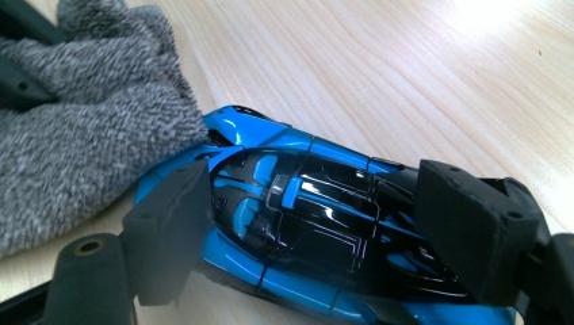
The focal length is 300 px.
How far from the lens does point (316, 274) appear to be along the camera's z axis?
95 mm

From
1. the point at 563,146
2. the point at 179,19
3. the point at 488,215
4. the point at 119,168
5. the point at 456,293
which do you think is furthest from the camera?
the point at 179,19

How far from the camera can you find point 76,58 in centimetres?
12.2

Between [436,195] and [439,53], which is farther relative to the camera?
[439,53]

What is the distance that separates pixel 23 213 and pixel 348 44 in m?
0.18

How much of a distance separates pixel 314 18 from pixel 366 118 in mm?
85

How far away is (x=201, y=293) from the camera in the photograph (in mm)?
113

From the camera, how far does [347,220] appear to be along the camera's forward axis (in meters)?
0.10

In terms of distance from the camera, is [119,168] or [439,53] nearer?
[119,168]

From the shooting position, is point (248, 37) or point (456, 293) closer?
point (456, 293)

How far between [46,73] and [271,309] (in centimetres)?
13.2

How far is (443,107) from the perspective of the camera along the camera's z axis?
166 millimetres

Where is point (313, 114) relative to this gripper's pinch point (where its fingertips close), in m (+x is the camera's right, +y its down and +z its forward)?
(0.006, -0.032, 0.046)

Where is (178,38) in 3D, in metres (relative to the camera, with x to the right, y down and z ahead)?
(-0.066, -0.075, 0.179)

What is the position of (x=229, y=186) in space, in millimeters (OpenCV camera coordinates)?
(-21, 9, 106)

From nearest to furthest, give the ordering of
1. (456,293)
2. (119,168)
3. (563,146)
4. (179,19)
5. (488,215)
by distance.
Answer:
(488,215) → (456,293) → (119,168) → (563,146) → (179,19)

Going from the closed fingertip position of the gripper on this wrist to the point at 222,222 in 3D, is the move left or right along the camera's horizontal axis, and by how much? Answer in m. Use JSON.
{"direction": "left", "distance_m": 0.030}

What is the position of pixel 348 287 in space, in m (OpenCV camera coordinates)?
(0.020, 0.040, 0.094)

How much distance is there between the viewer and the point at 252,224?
0.10 meters

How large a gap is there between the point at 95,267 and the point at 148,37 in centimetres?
12.1

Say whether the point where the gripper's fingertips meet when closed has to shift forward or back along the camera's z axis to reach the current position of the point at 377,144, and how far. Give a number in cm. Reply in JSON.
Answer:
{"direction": "forward", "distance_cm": 3.9}

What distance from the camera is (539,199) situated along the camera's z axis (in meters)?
0.14

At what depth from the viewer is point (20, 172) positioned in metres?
0.11

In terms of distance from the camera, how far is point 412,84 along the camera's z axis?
17.3 centimetres

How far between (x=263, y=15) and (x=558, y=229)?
20.0 centimetres

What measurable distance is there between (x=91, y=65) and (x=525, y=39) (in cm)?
26.1

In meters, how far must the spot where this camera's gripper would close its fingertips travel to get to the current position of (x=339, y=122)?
0.06
